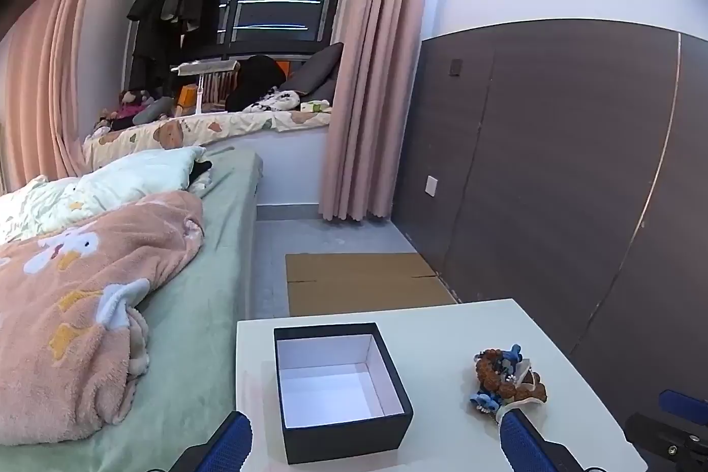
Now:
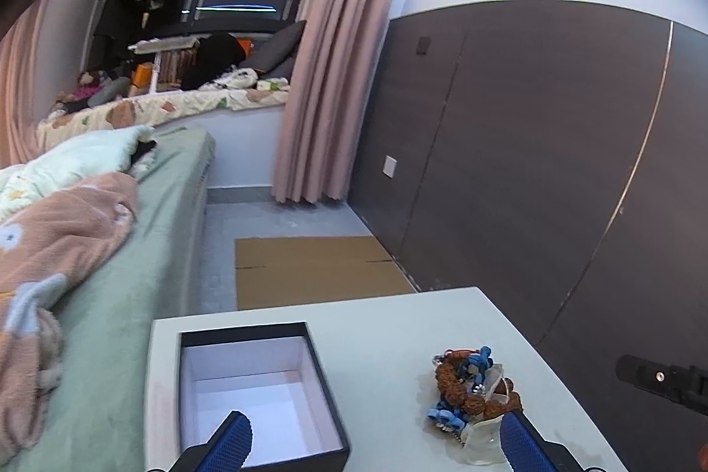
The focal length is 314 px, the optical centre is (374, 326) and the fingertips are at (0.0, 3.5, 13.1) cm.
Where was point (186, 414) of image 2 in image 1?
[281, 393]
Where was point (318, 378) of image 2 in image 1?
[386, 365]
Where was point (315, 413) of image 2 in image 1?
[380, 396]
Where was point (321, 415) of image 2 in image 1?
[386, 395]
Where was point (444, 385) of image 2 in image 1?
[483, 375]
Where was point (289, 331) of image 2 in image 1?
[362, 330]
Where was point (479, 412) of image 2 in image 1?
[510, 396]
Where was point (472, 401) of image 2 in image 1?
[505, 386]
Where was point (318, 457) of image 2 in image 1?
[386, 419]
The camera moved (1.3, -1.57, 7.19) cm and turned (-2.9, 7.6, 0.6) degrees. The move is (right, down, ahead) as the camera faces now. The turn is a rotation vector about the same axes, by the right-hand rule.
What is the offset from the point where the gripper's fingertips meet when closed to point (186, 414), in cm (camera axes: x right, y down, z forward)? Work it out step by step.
In image 1: (281, 393)
Lens distortion: too large to triangulate
Depth: about 18.7 cm
Right of the camera: about -13.3 cm
Down from the camera: about 6.2 cm
From the fingertips = (right, down, depth) - fingertips = (-13.3, 6.2, 18.7) - (0.0, 3.5, 13.1) = (-13.3, 2.7, 5.6) cm
Between the fingers? no
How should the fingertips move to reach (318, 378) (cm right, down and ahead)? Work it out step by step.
In image 1: (386, 365)
Lens distortion: small
With the camera's turn undone = (386, 365) rotated by (2.9, -7.6, -0.6) degrees = (345, 349)
Shift in y = 349 - 378 = -29 px
Pixels from centre = 349 - 326 = 23 px
Depth = (focal length * move down - pixels from centre * move ahead) / shift = (314 * (-1.57) - 23 * 7.19) / (-29) = (-492.98 - 165.37) / (-29) = -658.35 / (-29) = 22.7 cm
Right of the camera = (x - centre x) * depth / focal length = (318 - 374) * 22.7 / 314 = -4.0 cm
Down from the camera = (y - centre y) * depth / focal length = (378 - 326) * 22.7 / 314 = 3.8 cm
From the fingertips = (right, down, depth) - fingertips = (-4.0, 3.8, 22.7) - (0.0, 3.5, 13.1) = (-4.0, 0.3, 9.6) cm
Between the fingers? no
